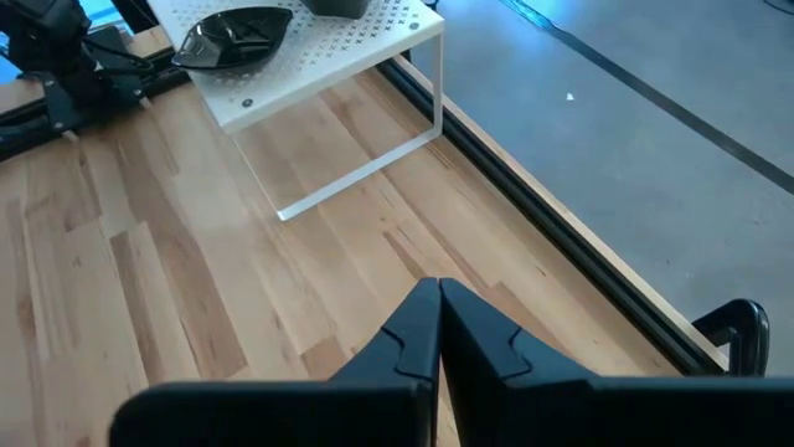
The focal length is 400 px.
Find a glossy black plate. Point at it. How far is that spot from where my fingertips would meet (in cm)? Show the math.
Where the fingertips would meet: at (443, 292), depth: about 10.9 cm
Glossy black plate: at (232, 41), depth: about 34.5 cm
Ahead = object depth - fingertip depth = 34.5 - 10.9 = 23.6 cm
Right of the fingertips: about -15.9 cm
Down from the fingertips: about -17.6 cm
Distance = sqrt(ahead^2 + right^2 + down^2) = sqrt(23.6^2 + (-15.9)^2 + (-17.6)^2) = 33.5 cm
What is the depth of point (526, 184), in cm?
44.2
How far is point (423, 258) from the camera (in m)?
0.42
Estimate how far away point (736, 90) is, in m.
1.69
